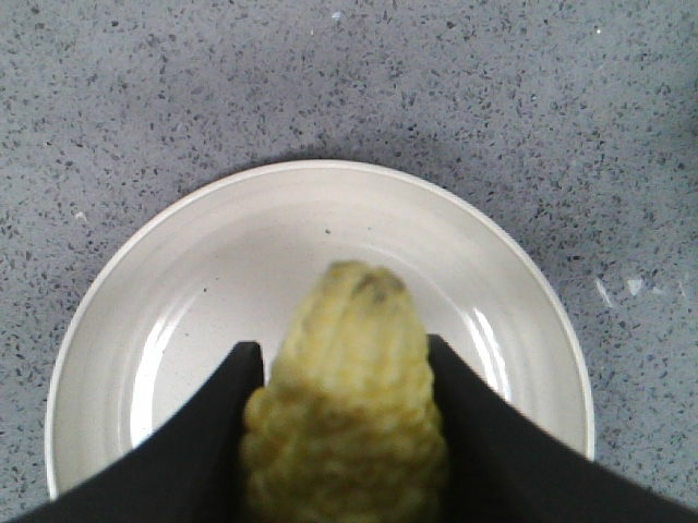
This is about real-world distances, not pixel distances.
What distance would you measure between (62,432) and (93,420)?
0.035ft

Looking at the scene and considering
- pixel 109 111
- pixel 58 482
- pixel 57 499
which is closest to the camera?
pixel 57 499

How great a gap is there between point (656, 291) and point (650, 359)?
0.092 ft

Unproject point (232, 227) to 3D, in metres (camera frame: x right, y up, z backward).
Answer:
(-0.040, 0.004, -0.206)

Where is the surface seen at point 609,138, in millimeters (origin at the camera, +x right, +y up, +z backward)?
(114, 42, -226)

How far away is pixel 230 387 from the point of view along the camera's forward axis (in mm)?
98

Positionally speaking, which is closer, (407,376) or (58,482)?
(407,376)

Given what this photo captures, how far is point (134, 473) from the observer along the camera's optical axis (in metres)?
0.073

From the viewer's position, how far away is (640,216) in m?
0.225

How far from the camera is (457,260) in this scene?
0.684 ft

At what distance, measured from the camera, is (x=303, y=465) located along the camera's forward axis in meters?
0.088

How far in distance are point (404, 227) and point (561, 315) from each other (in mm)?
67

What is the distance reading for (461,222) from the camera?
7.90 inches

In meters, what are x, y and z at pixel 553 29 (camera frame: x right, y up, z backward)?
(0.091, 0.088, -0.227)

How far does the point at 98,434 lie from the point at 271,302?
0.078m

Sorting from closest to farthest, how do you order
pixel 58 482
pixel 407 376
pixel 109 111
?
1. pixel 407 376
2. pixel 58 482
3. pixel 109 111

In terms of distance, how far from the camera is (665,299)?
224 mm

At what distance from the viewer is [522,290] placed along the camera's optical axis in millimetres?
204

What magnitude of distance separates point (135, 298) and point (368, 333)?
136 mm

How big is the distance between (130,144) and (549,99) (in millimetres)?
174

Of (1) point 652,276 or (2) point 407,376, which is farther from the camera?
(1) point 652,276

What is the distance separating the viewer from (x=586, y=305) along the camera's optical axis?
0.223 metres
